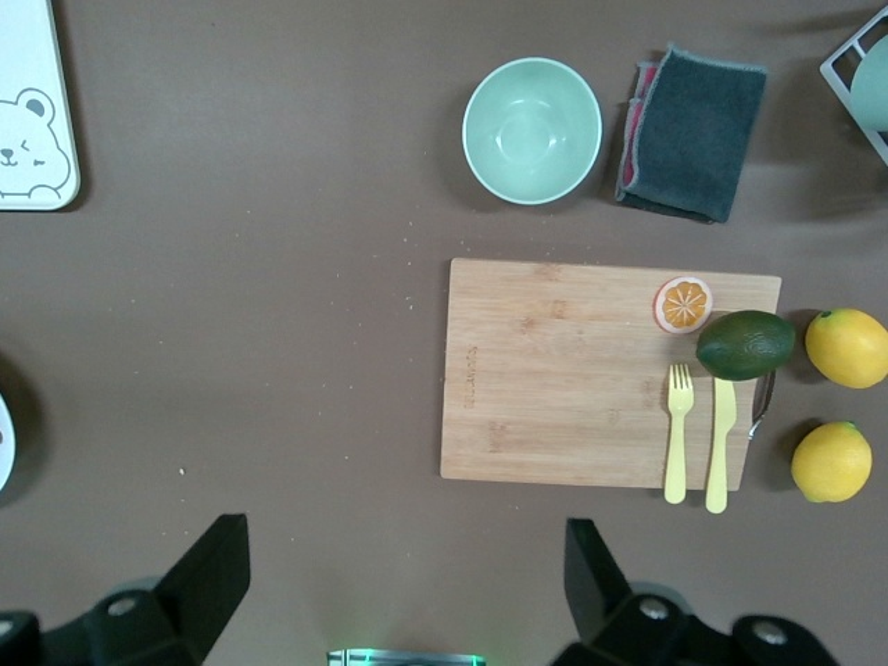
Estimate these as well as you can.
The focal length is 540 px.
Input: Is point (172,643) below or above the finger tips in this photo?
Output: below
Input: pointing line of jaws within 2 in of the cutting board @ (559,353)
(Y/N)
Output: N
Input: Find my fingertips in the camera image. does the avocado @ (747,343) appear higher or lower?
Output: higher
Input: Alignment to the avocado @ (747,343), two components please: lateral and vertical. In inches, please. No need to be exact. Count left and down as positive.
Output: [-11, -1]
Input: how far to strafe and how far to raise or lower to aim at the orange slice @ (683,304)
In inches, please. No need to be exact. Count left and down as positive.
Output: [-10, -2]
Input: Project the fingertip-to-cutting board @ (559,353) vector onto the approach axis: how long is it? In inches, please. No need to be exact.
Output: 15
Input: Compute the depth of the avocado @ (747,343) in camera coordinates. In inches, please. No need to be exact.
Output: 19
